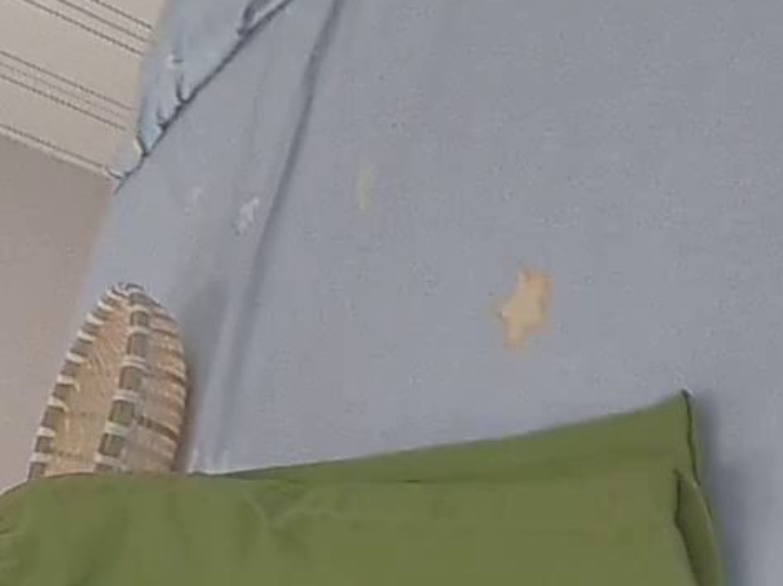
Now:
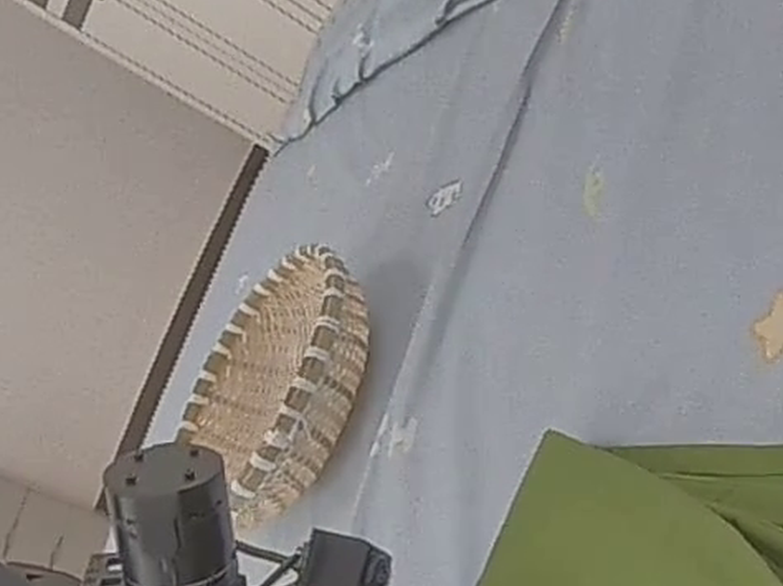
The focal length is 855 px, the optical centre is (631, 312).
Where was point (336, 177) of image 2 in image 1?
[163, 206]
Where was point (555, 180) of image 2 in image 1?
[333, 181]
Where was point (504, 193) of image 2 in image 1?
[292, 202]
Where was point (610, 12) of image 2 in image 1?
out of view
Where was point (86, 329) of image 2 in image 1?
out of view
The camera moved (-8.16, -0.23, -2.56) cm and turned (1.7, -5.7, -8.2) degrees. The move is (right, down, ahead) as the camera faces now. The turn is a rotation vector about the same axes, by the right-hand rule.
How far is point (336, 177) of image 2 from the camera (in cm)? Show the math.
In image 1: (163, 206)
Lens distortion: too large to triangulate
Depth by eye: about 107.5 cm
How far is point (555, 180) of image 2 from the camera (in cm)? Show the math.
In image 1: (333, 181)
Lens distortion: too large to triangulate
Depth by eye: about 62.8 cm
